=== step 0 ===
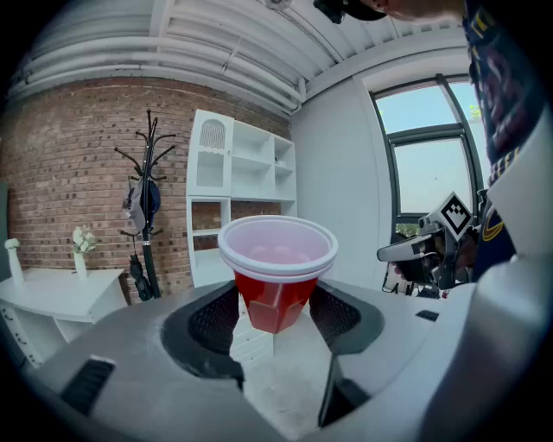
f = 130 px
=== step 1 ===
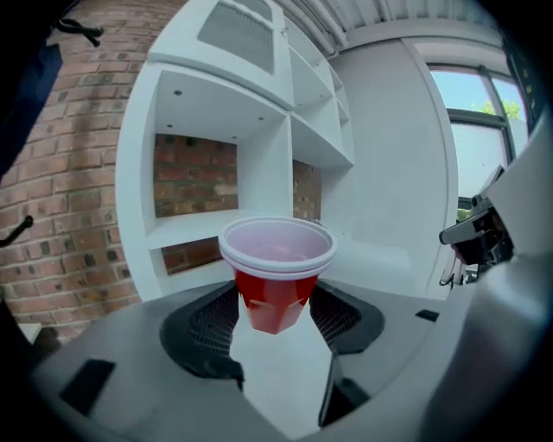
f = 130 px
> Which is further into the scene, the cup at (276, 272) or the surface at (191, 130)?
The surface at (191, 130)
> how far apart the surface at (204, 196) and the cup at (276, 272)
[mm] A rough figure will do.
482 mm
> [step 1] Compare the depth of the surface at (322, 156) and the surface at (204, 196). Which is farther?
The surface at (322, 156)
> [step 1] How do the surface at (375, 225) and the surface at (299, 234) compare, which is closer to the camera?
The surface at (299, 234)
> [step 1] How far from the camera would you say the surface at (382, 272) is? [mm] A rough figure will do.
443 mm
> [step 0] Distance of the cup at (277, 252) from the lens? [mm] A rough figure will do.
98 mm
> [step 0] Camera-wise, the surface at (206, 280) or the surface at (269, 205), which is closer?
The surface at (206, 280)
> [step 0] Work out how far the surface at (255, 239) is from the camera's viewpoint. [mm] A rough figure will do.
96 mm
